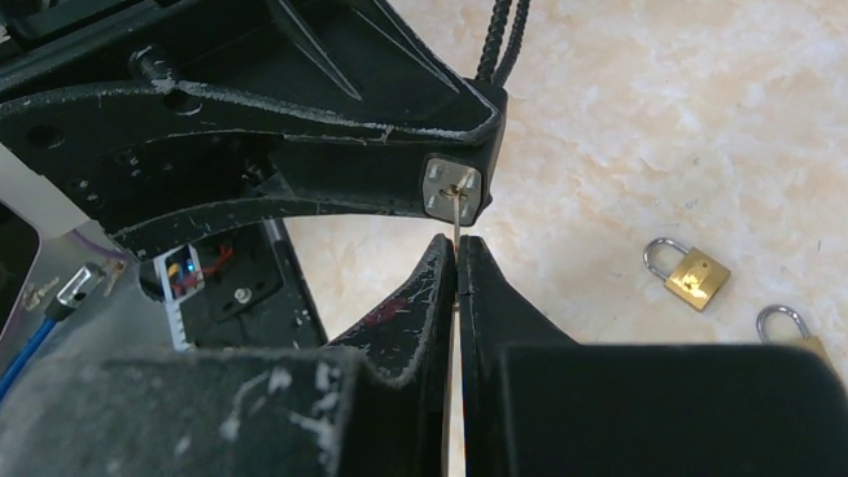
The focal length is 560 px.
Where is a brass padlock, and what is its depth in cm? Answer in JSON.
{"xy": [695, 281], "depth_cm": 40.0}
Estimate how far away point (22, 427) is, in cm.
3.1
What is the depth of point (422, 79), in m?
0.156
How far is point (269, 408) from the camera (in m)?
0.031
